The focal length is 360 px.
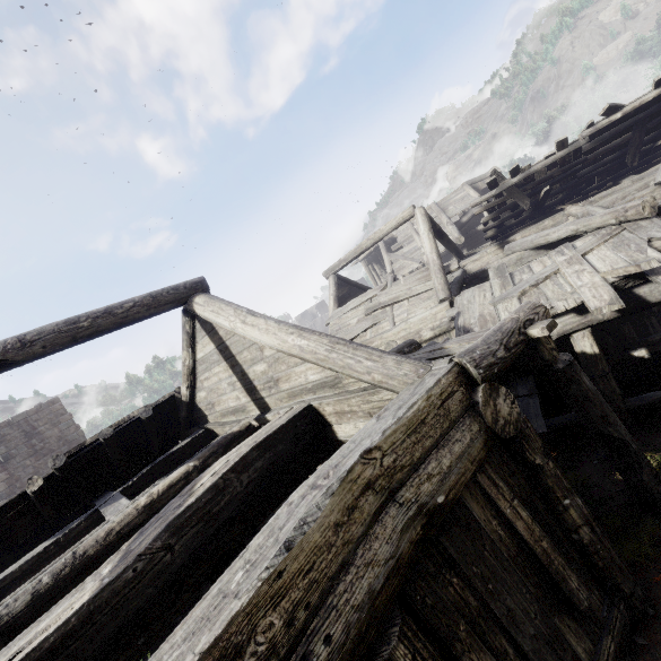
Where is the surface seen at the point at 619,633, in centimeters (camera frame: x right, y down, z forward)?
(286, 300, 360)

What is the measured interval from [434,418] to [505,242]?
14.6m

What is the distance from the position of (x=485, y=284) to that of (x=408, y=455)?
849cm

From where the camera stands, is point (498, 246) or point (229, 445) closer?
point (229, 445)

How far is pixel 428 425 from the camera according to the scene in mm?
3077

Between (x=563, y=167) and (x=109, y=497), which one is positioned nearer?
(x=109, y=497)

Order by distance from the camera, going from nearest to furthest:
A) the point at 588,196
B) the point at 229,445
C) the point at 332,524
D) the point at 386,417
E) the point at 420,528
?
the point at 332,524 → the point at 420,528 → the point at 386,417 → the point at 229,445 → the point at 588,196

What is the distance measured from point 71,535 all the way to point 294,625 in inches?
257

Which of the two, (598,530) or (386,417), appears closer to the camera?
(386,417)

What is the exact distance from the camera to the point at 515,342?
415 cm

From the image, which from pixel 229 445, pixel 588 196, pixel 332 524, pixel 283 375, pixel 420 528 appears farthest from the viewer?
pixel 588 196

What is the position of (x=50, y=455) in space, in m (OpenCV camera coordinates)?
(-16.46, 7.39, 21.13)

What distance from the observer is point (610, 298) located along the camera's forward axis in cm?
660

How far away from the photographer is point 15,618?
433 cm

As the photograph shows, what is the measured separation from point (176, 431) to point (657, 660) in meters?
9.75

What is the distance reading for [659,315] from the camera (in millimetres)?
8880

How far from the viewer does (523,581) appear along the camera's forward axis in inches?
124

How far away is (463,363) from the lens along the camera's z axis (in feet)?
11.7

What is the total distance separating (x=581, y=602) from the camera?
130 inches

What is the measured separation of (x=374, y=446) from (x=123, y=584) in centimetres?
276

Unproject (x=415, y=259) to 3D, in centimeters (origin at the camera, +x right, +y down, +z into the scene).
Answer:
(555, -464, 2369)

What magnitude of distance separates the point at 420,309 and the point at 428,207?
59.8 ft

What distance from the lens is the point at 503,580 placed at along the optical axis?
3034 mm
